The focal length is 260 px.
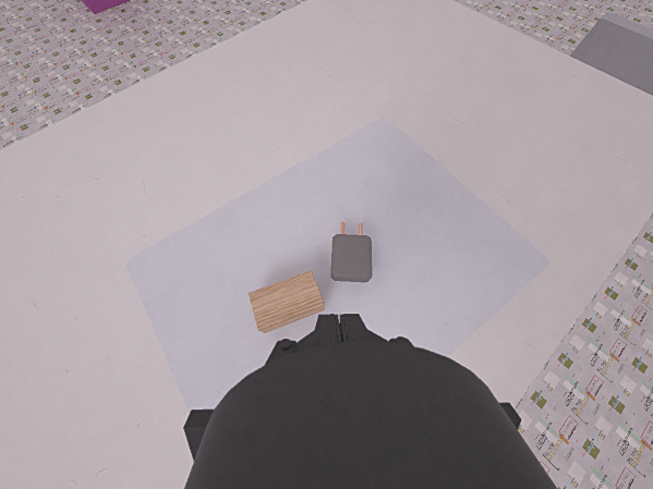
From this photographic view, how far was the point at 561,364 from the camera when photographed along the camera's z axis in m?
1.068

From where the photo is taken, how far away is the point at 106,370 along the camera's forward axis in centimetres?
23.4

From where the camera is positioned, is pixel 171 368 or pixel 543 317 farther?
pixel 543 317

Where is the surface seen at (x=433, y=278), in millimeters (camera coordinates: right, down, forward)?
(108, 35, 271)

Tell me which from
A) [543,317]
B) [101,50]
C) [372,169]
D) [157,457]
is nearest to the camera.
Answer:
[157,457]

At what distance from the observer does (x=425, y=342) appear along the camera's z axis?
24.7 centimetres

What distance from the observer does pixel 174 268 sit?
0.272 m

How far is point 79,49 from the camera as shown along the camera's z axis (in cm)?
185.5

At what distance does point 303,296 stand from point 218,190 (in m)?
0.177

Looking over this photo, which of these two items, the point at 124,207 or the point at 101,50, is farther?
the point at 101,50

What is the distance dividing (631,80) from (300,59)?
215.8 cm

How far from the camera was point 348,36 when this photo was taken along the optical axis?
1.440ft

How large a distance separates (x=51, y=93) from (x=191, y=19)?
3.679 feet

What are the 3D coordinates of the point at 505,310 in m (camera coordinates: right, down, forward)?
(0.173, 0.065, 0.261)

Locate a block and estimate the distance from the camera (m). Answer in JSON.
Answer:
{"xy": [286, 302], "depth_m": 0.230}

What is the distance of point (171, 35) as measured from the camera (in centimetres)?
192.8

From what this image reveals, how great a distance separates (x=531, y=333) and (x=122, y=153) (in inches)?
19.95

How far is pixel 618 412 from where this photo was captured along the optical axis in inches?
39.61

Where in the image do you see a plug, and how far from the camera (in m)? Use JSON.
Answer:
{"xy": [351, 256], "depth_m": 0.257}
